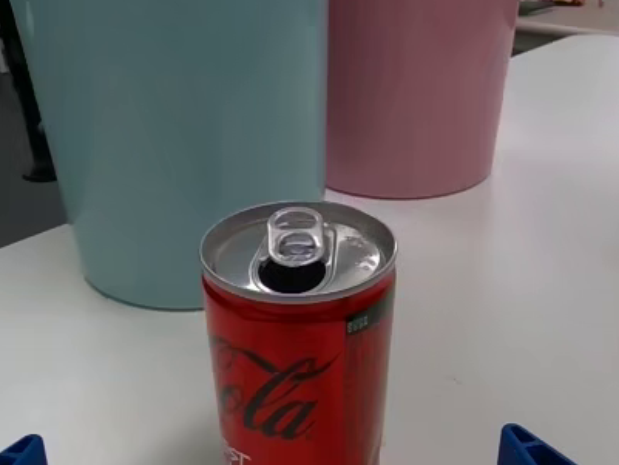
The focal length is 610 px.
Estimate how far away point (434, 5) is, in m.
0.35
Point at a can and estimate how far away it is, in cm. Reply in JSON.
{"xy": [298, 379], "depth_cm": 15.3}
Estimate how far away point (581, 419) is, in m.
0.24
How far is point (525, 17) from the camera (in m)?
1.52
